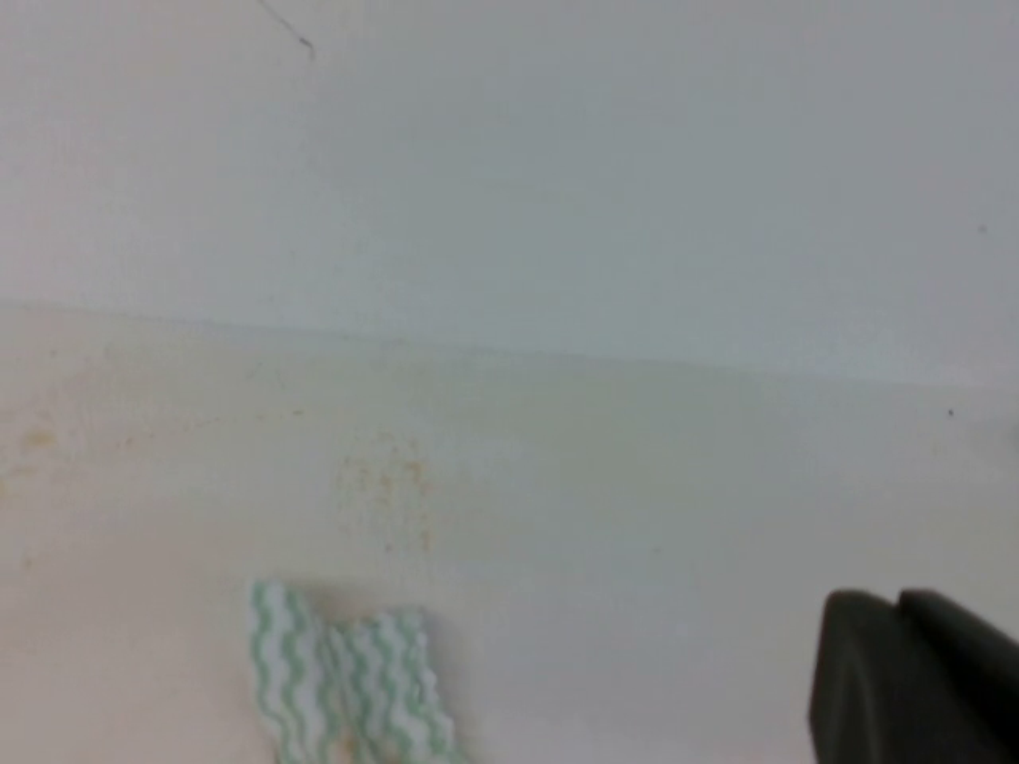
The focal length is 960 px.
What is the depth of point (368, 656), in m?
0.446
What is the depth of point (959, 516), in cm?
55.0
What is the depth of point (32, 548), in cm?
50.1
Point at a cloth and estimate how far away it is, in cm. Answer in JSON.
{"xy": [346, 686], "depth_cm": 42.4}
